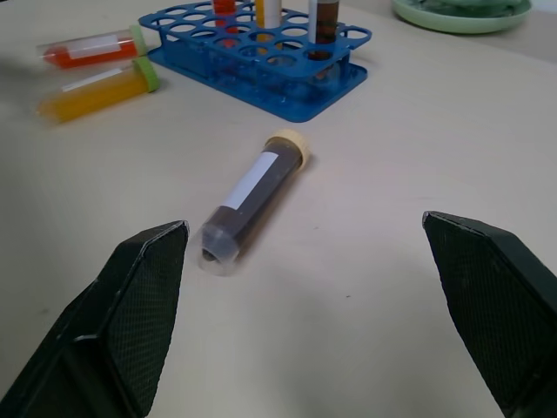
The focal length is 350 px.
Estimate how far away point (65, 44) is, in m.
0.383
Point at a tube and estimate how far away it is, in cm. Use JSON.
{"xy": [224, 235], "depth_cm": 19.1}
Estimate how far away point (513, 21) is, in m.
0.439
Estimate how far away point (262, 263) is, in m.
0.203
